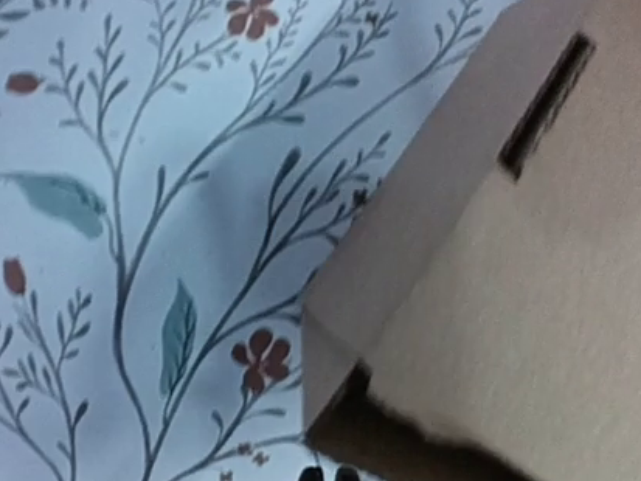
Q: Which is closer to the camera if you compare pixel (371, 34) and pixel (449, 421)?
A: pixel (449, 421)
Q: How far does pixel (561, 278) lie from the point of view of this shot? In cm, please.
A: 7.7cm
Q: Which sits in front relative to the camera, pixel (152, 62) or pixel (596, 382)?
A: pixel (596, 382)
Q: How far does pixel (61, 460) lie from the point of view of this shot? In cm, please.
A: 12.1cm
Q: Pixel (561, 278) is how far from pixel (152, 62)? In cm, please.
A: 10.5cm
Q: Estimate the camera's range to pixel (579, 0). In cm, please.
A: 8.4cm
Q: Calculate the distance from pixel (579, 0) to pixel (596, 382). In cm, please.
A: 6.9cm
